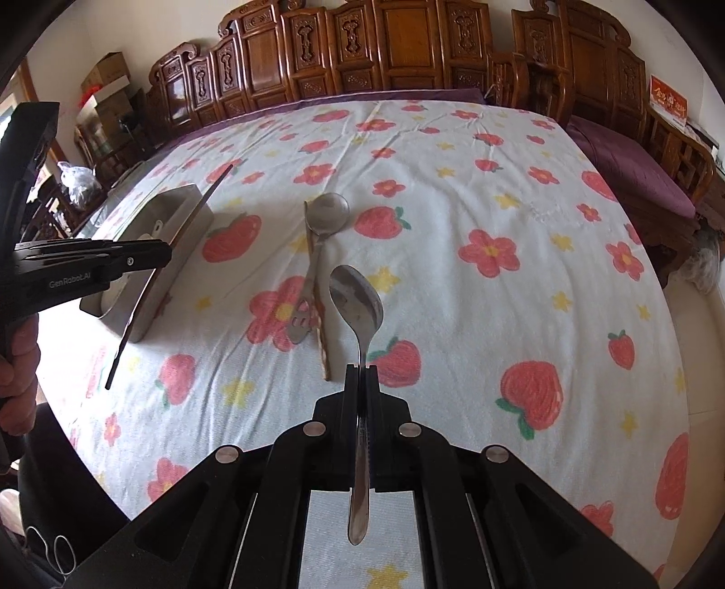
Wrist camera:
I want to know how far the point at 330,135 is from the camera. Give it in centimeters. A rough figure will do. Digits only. 42
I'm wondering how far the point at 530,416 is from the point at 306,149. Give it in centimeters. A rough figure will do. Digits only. 46
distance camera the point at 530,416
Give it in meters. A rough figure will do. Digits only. 0.15
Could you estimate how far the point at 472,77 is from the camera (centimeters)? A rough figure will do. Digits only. 80
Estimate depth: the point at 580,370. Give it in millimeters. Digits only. 152
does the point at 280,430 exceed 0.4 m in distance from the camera No
